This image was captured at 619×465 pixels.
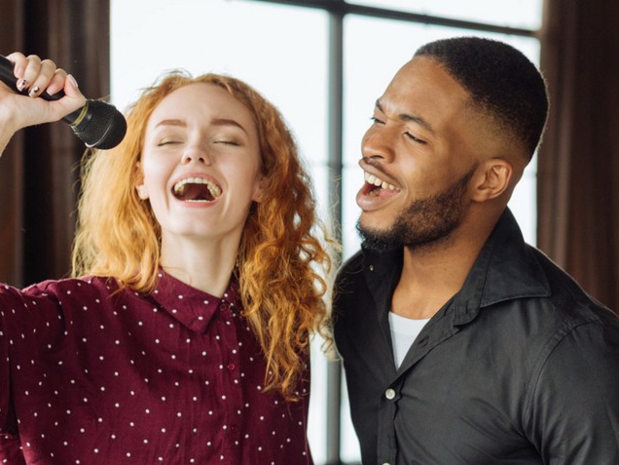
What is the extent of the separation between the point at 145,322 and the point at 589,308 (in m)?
0.88

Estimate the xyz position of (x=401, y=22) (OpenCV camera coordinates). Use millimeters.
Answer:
(440, -1002, 4050)

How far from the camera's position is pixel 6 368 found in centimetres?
135

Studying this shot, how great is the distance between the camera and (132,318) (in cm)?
160

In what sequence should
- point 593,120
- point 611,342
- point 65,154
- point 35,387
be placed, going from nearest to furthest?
point 35,387, point 611,342, point 65,154, point 593,120

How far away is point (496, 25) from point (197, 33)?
161 cm

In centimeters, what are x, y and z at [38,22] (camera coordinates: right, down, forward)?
(-96, -74, 296)

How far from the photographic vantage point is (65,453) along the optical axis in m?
1.45

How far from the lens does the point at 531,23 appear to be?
4.36m

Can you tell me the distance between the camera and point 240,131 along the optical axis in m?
1.79

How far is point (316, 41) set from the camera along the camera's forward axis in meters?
3.82

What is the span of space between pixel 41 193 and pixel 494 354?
1.90 meters

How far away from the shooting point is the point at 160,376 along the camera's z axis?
1.53 meters

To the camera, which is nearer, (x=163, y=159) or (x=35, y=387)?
(x=35, y=387)

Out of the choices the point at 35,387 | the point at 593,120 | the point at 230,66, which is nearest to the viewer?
the point at 35,387

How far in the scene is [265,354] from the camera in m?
1.69

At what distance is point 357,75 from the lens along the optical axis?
390 centimetres

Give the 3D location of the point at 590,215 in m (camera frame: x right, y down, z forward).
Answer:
(1.43, -0.08, 4.34)

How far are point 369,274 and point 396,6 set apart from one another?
234 cm

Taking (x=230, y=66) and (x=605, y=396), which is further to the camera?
(x=230, y=66)

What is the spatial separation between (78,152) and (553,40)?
8.16ft

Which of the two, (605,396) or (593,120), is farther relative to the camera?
(593,120)

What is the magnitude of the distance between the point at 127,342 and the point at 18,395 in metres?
0.23
